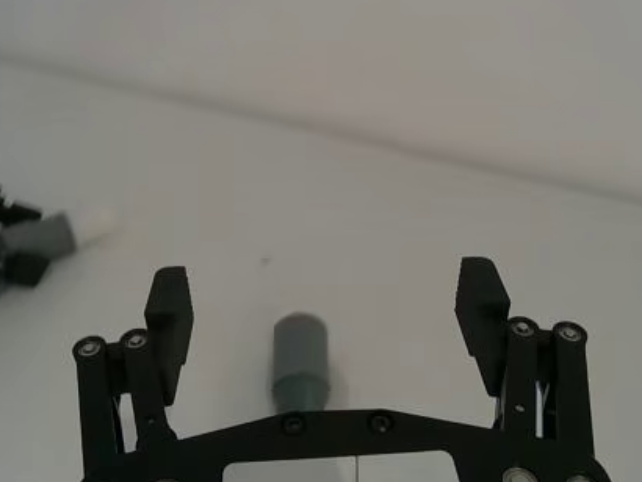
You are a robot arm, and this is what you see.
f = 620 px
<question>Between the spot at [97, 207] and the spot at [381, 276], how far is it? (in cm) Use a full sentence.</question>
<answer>The direct distance between the spot at [381, 276] and the spot at [97, 207] works out to 19.7 cm.</answer>
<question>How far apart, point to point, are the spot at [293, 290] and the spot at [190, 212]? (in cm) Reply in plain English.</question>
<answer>Straight-line distance, the spot at [293, 290] to the spot at [190, 212]: 10.2 cm.</answer>
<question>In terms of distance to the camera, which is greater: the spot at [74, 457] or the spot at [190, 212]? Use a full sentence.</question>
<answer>Seen from the camera, of the spot at [74, 457] and the spot at [190, 212] the further one is the spot at [190, 212].</answer>
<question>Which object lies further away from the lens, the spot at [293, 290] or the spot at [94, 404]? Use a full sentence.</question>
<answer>As for the spot at [293, 290] and the spot at [94, 404], the farther away is the spot at [293, 290].</answer>
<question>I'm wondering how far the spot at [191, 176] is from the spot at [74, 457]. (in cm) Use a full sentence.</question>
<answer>The Euclidean distance from the spot at [74, 457] to the spot at [191, 176] measures 23.0 cm.</answer>
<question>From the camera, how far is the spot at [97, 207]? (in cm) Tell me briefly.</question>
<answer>The spot at [97, 207] sits 41.4 cm from the camera.</answer>
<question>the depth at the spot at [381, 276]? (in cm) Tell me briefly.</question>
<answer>The depth of the spot at [381, 276] is 38.5 cm.</answer>
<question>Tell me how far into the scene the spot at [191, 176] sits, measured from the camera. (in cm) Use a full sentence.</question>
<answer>The z-distance from the camera to the spot at [191, 176] is 45.2 cm.</answer>
